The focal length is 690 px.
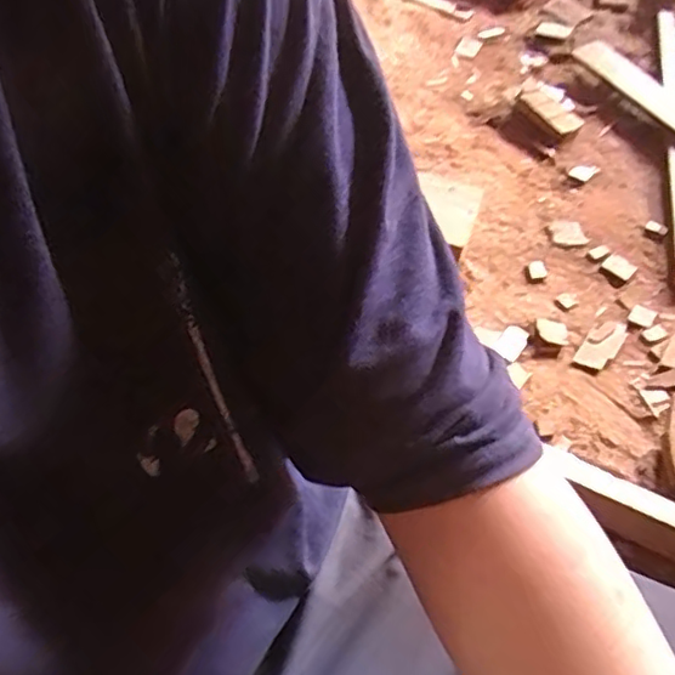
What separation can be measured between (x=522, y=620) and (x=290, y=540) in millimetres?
165

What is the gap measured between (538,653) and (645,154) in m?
0.92

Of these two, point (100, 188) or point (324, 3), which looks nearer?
point (324, 3)

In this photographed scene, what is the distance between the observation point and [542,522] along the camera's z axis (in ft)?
0.90

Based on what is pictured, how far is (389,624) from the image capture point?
1.480 feet

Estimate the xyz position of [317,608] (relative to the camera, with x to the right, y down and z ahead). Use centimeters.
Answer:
(-1.3, 17.8, 45.0)

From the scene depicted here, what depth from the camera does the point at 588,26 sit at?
4.063 ft

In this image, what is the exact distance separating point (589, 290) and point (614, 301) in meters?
0.03

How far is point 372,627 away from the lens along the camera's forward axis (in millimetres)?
451

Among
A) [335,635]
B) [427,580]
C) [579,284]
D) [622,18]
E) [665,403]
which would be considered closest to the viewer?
[427,580]

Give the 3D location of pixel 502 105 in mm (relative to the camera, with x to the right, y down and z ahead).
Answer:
(258, -364, 1099)

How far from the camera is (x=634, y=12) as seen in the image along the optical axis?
4.004 ft

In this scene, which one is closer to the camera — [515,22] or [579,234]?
[579,234]

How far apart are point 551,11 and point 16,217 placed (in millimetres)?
1231

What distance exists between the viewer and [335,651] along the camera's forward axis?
0.45 m

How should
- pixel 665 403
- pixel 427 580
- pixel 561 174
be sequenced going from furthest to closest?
pixel 561 174, pixel 665 403, pixel 427 580

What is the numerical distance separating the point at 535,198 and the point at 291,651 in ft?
2.44

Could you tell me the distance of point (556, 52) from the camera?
3.841 feet

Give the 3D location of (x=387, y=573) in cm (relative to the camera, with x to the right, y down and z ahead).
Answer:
(3.3, 15.6, 45.4)

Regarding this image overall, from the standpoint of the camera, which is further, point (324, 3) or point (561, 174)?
point (561, 174)

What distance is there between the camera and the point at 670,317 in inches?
33.54

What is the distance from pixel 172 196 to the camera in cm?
30.0

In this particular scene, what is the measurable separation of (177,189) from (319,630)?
30.3cm
